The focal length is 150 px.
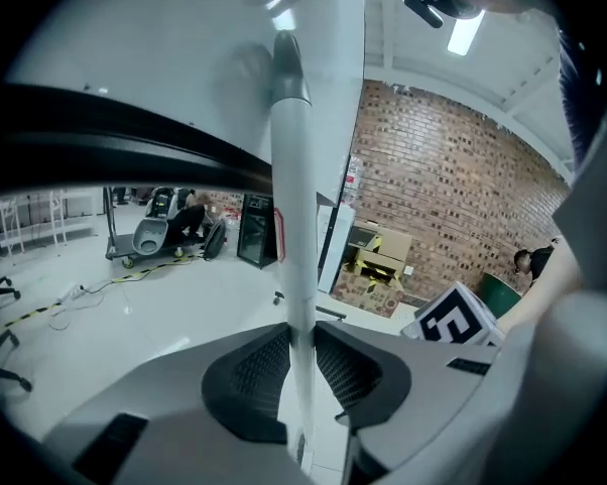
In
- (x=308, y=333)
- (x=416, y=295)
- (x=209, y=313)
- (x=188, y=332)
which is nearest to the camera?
(x=308, y=333)

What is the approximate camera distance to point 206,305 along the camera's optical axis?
88.9cm

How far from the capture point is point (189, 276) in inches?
42.89

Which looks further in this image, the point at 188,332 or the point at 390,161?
the point at 390,161

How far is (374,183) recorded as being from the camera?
1.385m

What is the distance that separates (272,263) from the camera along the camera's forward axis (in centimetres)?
171.6

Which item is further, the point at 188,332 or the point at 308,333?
the point at 188,332

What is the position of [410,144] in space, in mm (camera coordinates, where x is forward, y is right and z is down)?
(1175, 1074, -973)

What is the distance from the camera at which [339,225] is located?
1.228m

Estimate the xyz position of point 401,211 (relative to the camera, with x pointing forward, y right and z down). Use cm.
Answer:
(134.1, 97.3, -30.8)

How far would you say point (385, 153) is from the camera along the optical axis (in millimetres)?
1285

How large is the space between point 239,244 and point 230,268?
29.3 centimetres

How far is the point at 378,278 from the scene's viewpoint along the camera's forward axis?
1.183 m

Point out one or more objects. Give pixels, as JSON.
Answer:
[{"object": "white handle pole", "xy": [291, 191]}]

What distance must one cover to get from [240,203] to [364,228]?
1546 millimetres

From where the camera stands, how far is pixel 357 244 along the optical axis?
1.244 m

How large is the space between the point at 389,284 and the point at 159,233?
2086 mm

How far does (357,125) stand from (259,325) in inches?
78.51
